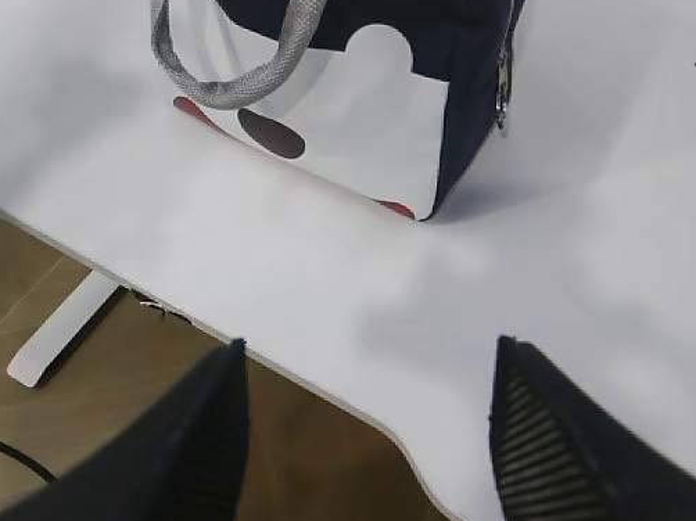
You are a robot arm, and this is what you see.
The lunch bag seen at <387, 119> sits 31.3 cm from the gripper's fingertips.
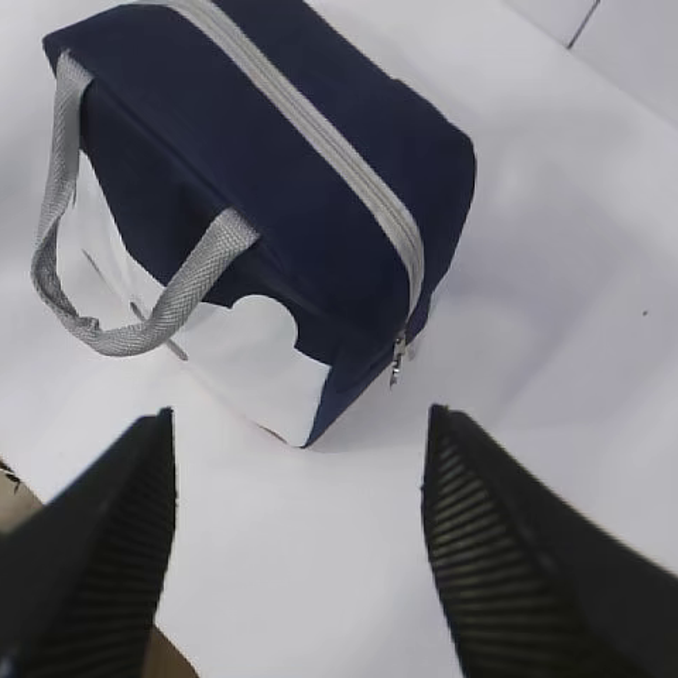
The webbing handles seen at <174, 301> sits 21.2 cm from the gripper's fingertips.
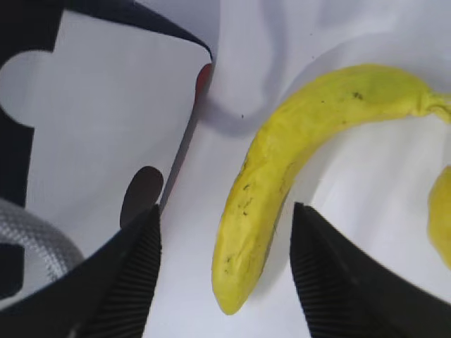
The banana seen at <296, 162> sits 9.5 cm from the gripper's fingertips.
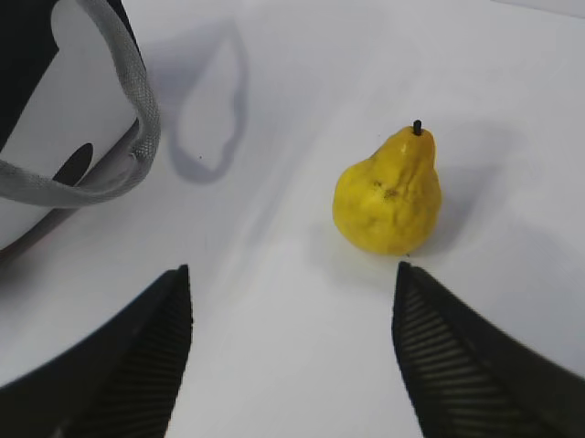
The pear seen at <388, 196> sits 16.5 cm from the gripper's fingertips.
